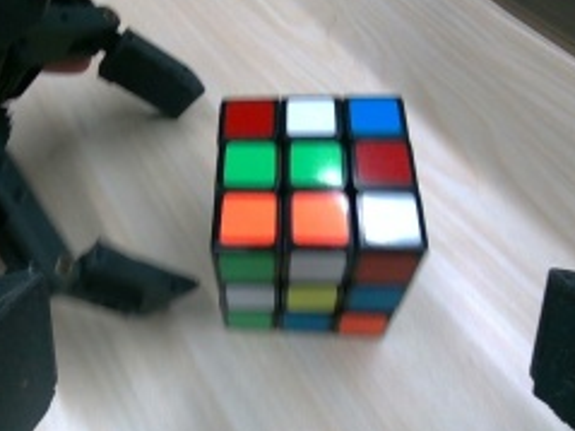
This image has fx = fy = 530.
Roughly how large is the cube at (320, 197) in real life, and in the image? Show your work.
Actual size ~ 7.5 cm
Edges: (317, 330), (324, 96)
Apparent size = sqrt((324 - 317)**2 + (330 - 96)**2) = 234 px
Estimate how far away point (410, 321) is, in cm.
18.3
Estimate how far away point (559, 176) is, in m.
0.212
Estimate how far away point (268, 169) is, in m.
0.146
